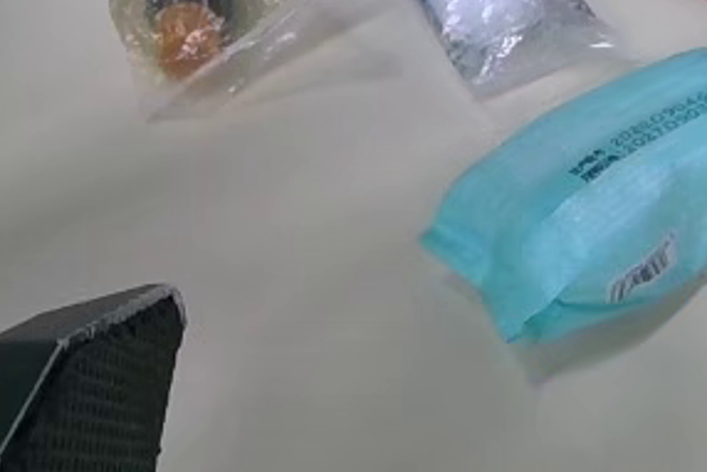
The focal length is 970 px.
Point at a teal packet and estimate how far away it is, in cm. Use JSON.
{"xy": [619, 191], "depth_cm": 21.0}
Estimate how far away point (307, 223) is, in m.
0.262
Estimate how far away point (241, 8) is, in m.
0.297
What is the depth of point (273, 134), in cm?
28.5
